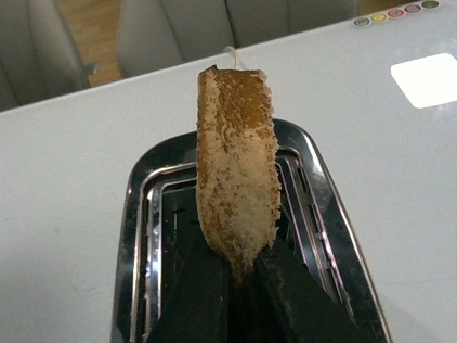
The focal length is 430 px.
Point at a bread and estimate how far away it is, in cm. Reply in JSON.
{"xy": [237, 189], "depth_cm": 8.6}
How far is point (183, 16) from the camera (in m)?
0.902
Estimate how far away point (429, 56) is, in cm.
62.1
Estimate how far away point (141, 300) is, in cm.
26.1
